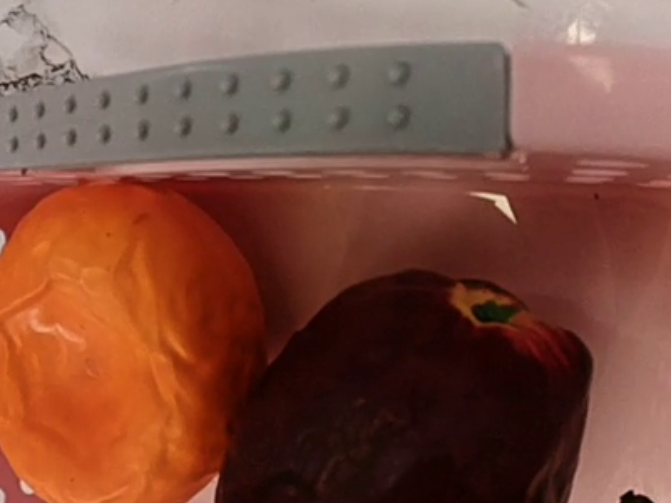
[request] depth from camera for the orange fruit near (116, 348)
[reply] About 4.3 in
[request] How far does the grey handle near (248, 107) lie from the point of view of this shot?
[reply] About 2.4 in
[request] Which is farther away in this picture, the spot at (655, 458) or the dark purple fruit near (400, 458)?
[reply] The spot at (655, 458)
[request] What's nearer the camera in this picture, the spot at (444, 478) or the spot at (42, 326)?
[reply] The spot at (444, 478)
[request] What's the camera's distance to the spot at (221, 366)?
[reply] About 4.5 in
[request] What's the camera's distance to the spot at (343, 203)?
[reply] About 5.7 in
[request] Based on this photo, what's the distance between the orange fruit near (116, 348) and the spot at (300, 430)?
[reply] About 1.7 in
